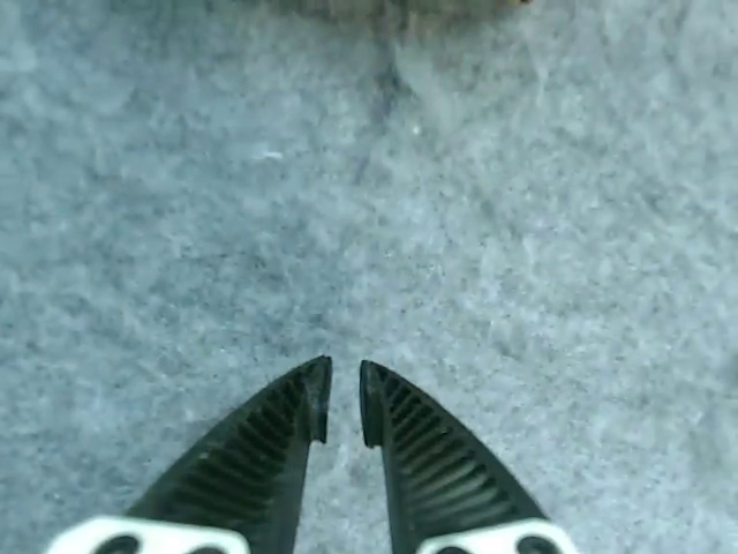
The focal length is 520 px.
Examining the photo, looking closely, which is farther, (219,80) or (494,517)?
(219,80)

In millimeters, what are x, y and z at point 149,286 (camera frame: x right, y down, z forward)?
(-57, 2, 128)

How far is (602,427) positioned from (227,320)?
105 mm

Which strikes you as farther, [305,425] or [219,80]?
[219,80]

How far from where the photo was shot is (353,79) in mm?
133

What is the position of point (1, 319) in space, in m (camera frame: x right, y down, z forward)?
(-0.090, 0.010, 0.124)

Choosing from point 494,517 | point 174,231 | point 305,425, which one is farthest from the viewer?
point 174,231

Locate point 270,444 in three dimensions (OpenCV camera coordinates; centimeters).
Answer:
(-2.1, 3.2, 9.8)

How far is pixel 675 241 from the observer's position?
5.70 inches

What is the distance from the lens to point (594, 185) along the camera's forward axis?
0.14 meters

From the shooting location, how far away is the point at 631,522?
0.15 meters

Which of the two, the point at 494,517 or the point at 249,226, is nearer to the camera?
the point at 494,517

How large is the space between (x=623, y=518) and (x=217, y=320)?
12.3 cm

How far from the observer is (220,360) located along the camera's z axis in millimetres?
130

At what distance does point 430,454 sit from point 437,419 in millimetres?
10

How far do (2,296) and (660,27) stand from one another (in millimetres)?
183

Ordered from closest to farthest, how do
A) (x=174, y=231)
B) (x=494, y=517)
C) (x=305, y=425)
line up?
(x=494, y=517) < (x=305, y=425) < (x=174, y=231)

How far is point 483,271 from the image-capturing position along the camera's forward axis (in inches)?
5.44

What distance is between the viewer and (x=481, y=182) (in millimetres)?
138

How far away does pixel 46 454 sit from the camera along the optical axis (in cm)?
12.5

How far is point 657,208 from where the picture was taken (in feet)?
0.47

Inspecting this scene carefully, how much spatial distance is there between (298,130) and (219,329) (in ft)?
0.18

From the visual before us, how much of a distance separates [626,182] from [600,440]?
0.233 feet
